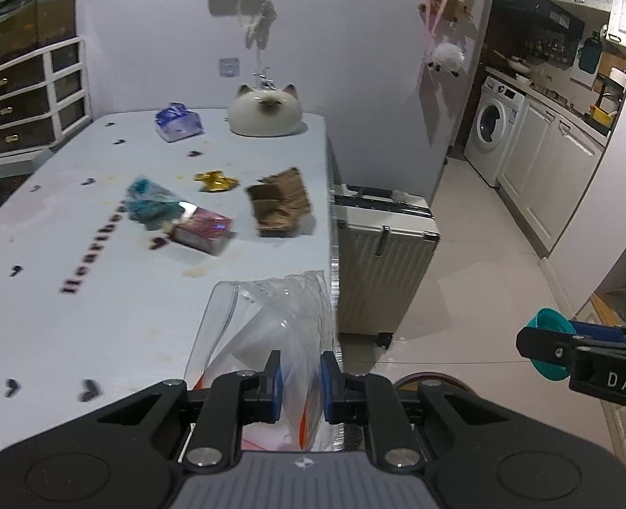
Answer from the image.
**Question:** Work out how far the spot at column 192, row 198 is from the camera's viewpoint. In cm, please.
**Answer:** 53.2 centimetres.

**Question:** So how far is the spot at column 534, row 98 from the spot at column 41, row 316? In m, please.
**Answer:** 2.670 metres.

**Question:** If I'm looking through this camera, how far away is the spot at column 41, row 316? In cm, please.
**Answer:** 32.1 centimetres.

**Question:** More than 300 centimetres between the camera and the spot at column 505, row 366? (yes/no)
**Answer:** No.

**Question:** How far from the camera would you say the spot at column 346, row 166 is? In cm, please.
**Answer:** 101.0 centimetres.

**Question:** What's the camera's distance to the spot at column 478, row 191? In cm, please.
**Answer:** 234.1 centimetres.

